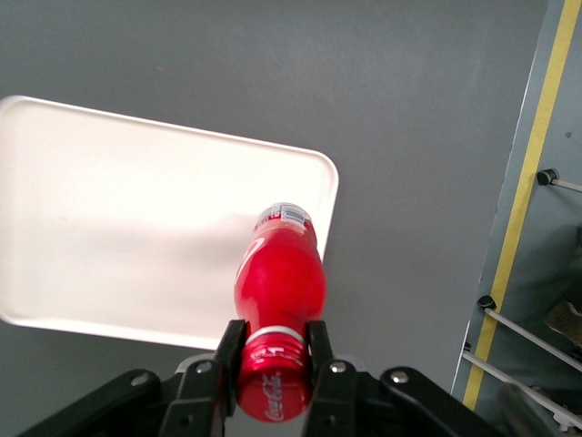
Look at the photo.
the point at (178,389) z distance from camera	98 mm
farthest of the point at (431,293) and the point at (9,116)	the point at (431,293)
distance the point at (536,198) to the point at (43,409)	1512 mm
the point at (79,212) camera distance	401 mm
